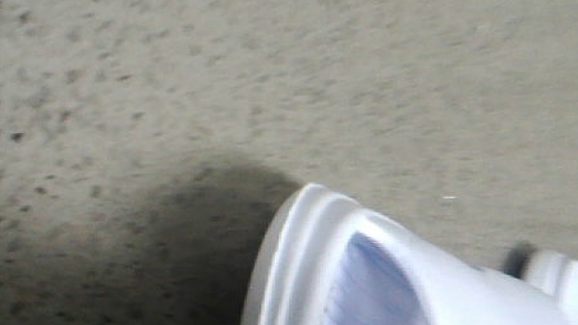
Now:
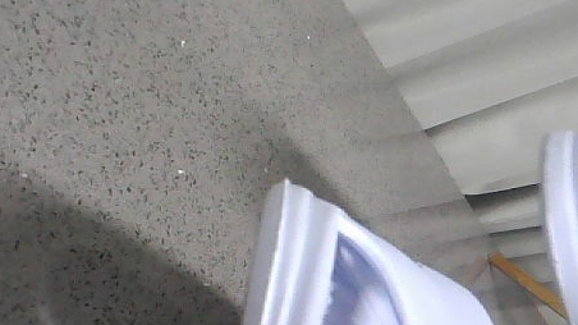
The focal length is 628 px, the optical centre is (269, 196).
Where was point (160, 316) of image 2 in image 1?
out of view
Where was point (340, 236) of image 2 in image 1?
moved
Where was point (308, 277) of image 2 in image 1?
moved
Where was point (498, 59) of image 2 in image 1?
out of view
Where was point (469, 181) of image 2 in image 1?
out of view
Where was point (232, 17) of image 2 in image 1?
out of view
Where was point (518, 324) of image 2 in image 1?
out of view
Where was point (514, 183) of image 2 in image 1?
out of view
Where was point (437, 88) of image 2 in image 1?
out of view
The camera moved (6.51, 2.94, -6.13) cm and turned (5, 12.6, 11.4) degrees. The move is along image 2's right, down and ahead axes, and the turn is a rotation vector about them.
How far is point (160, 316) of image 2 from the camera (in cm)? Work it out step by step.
Same point in image 1: out of view, so can't triangulate
Depth by eye ~ 30.0 cm
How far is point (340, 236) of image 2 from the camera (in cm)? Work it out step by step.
Same point in image 1: it moved, so can't triangulate
Depth by eye ~ 11.9 cm
